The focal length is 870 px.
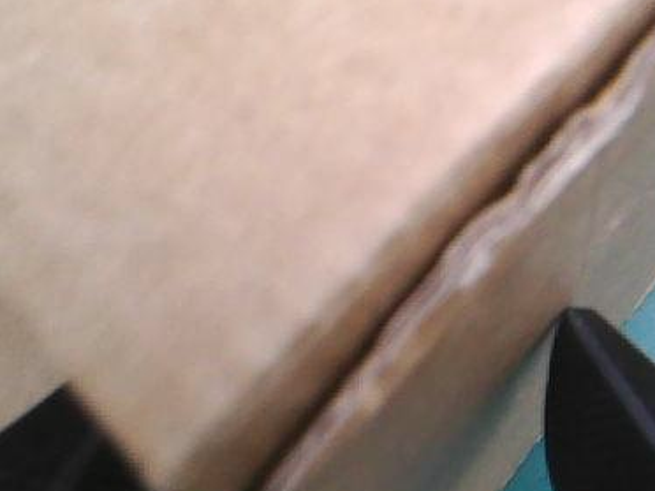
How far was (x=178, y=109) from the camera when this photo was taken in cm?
7.3

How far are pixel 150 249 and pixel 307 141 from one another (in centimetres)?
1.5

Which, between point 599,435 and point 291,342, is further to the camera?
point 599,435

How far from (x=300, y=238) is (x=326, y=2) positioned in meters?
0.021

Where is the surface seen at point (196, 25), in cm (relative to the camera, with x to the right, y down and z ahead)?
(-1.2, -1.9, 7.6)

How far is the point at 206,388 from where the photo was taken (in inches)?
2.60

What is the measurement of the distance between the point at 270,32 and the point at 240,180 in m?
0.014

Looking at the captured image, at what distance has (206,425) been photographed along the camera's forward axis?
0.215ft

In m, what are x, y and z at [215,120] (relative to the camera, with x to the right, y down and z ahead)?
(-0.009, -0.010, 0.072)

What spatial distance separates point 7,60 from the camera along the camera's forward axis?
7.8 cm

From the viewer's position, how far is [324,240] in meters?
0.068

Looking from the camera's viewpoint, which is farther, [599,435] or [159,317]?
[599,435]

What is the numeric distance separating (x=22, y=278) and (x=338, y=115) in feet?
0.093

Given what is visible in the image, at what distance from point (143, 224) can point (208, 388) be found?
1.4cm

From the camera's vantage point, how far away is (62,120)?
7.5 cm

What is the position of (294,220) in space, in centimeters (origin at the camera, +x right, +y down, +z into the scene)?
(-0.3, -0.2, 6.8)

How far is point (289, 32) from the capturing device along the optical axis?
74mm

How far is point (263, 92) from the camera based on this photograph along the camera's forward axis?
0.237 ft

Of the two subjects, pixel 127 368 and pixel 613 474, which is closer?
pixel 127 368

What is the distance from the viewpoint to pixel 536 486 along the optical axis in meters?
0.239
